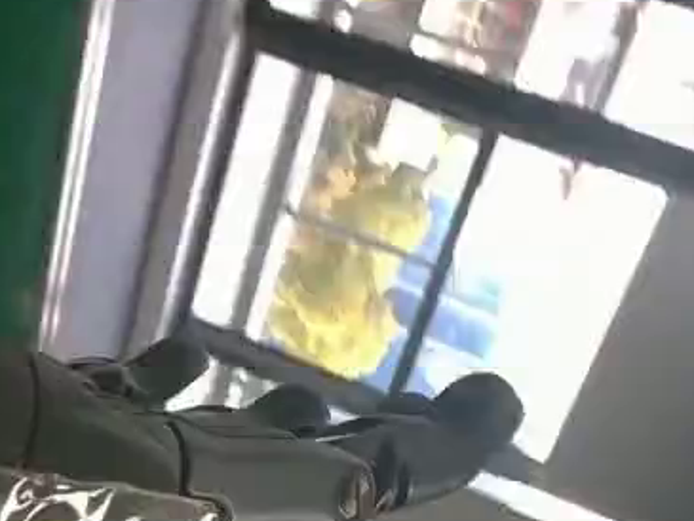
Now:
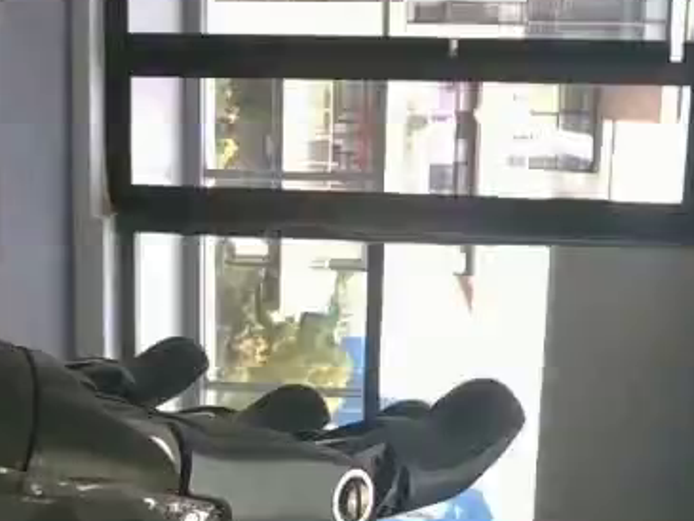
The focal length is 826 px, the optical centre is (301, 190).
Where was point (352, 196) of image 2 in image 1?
[478, 80]
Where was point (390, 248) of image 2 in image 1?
[503, 138]
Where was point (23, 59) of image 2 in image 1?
out of view
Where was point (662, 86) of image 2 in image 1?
out of view
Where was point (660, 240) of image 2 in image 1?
out of view
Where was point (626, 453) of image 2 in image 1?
[666, 407]
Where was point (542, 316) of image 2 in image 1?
[632, 254]
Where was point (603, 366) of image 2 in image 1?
[676, 320]
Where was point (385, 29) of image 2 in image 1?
out of view
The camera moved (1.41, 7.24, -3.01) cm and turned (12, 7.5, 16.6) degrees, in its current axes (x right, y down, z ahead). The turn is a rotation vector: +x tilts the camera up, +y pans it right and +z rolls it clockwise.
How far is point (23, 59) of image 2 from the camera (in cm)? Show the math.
In image 1: out of view, so can't triangulate
Depth: about 228.9 cm
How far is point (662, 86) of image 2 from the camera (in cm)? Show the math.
In image 1: out of view, so can't triangulate
Depth: about 240.9 cm
